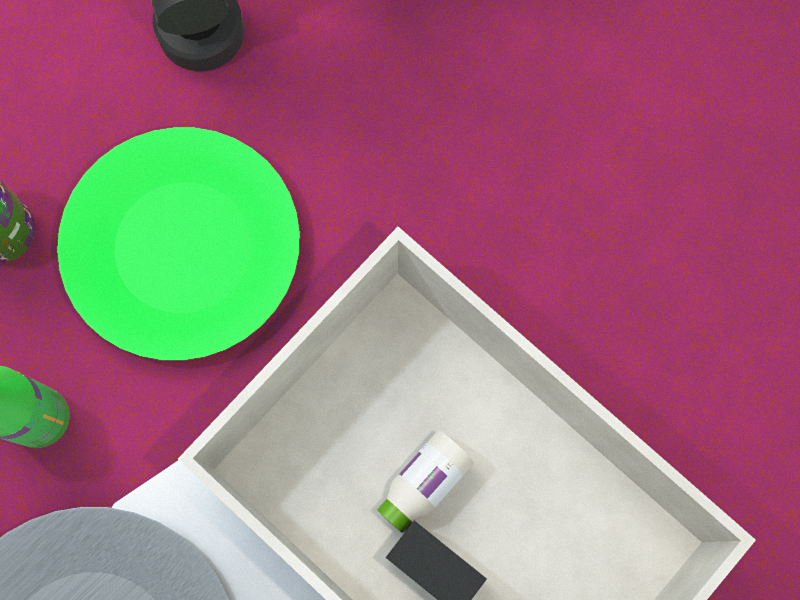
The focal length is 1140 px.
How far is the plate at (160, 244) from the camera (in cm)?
104.5
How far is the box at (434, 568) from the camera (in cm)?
96.7
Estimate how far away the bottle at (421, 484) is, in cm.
98.4
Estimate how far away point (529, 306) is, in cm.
106.2
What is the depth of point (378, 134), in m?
1.098
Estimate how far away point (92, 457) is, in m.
1.029
